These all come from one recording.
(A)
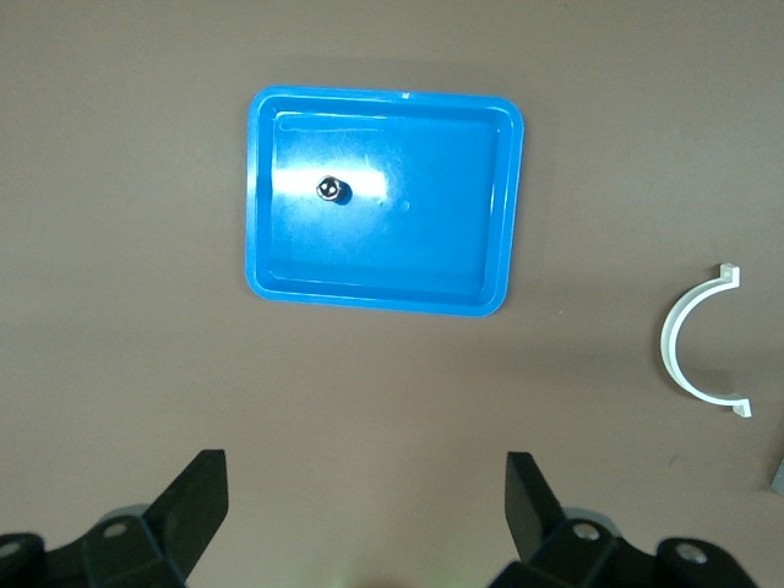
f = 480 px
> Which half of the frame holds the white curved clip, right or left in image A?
right
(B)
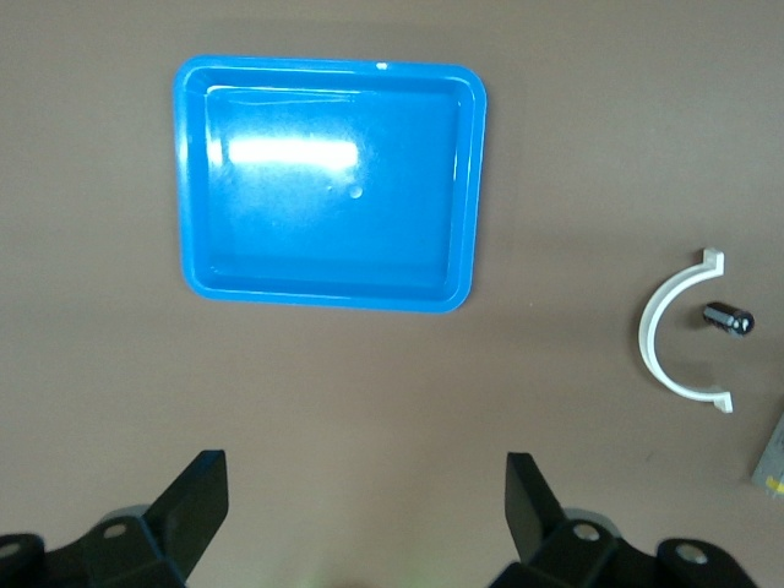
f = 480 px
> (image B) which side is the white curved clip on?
right
